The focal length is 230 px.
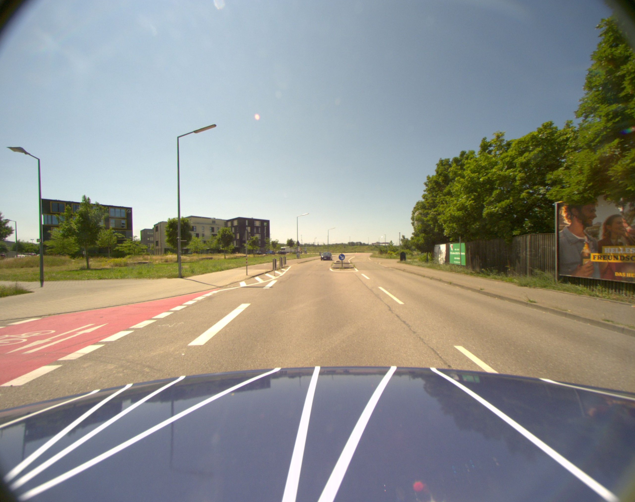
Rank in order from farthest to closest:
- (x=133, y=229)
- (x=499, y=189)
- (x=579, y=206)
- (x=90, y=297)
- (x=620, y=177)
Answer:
(x=133, y=229)
(x=499, y=189)
(x=90, y=297)
(x=579, y=206)
(x=620, y=177)

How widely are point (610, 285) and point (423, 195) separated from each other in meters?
16.6

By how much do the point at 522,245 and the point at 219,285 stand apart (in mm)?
14153

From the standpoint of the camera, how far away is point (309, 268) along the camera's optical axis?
21.2 m

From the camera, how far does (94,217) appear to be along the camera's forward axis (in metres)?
21.2

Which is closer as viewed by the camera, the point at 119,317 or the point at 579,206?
the point at 119,317

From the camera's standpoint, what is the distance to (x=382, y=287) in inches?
382

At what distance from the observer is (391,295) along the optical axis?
8.26 meters

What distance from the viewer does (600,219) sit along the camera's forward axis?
6.73 metres

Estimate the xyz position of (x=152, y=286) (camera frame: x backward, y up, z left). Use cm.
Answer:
(-1091, -174, 799)

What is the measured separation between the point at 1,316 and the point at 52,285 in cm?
759

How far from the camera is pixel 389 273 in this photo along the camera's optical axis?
51.6 feet

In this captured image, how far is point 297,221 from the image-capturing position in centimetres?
4429

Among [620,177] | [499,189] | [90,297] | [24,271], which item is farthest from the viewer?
[24,271]

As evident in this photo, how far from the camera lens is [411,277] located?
43.7 ft

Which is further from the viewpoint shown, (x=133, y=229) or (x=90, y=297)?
(x=133, y=229)

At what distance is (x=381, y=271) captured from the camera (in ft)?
57.7

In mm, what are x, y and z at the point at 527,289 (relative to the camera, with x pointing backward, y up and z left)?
(-8409, -1432, -7902)

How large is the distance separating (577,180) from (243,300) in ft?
35.4

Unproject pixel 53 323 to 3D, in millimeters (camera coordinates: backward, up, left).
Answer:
(-5798, -1878, 6796)

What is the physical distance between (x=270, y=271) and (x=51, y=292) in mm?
11439

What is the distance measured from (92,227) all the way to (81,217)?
149cm
